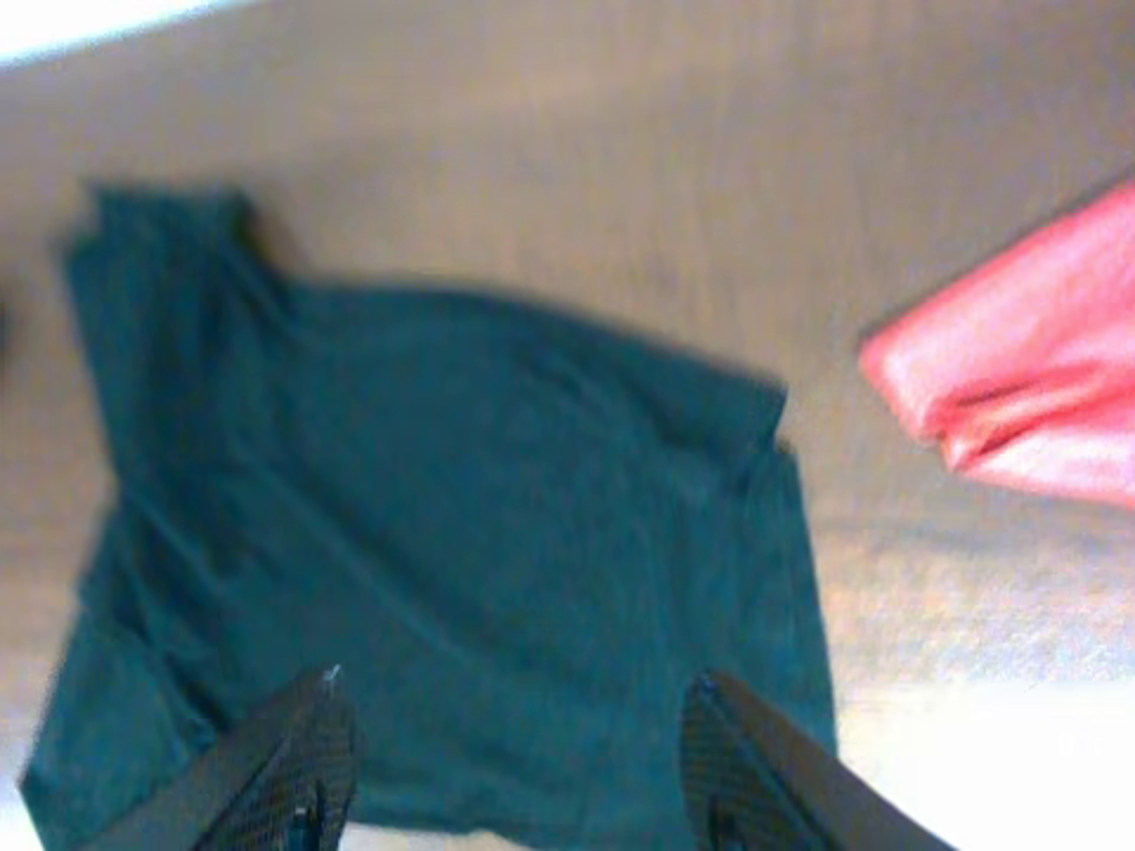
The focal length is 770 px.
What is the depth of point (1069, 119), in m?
0.383
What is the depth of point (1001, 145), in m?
0.390
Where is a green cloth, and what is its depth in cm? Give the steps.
Pixel: (459, 495)
Endpoints: (105, 520), (802, 520)
Apparent span = 802 - 105 = 697 px
Actual span ~ 41.7 cm
Depth = focal length * actual span / apparent span = 770 * 41.7 / 697 = 46.1 cm
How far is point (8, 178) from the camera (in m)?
0.596
